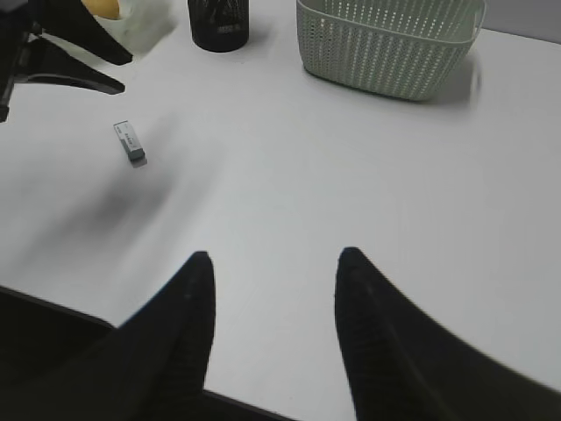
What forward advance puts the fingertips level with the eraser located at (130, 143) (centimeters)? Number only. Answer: 31.2
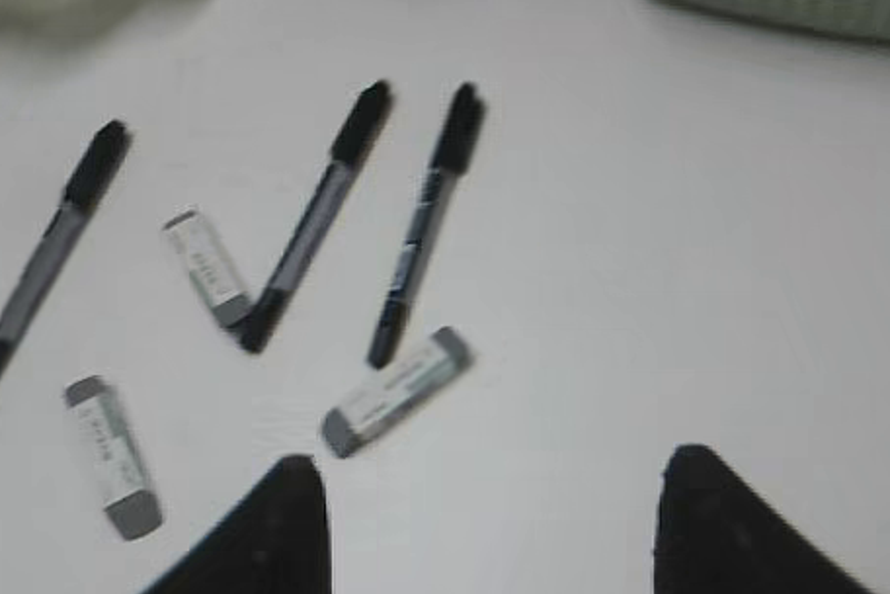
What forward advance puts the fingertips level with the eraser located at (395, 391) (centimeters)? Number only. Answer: 20.4
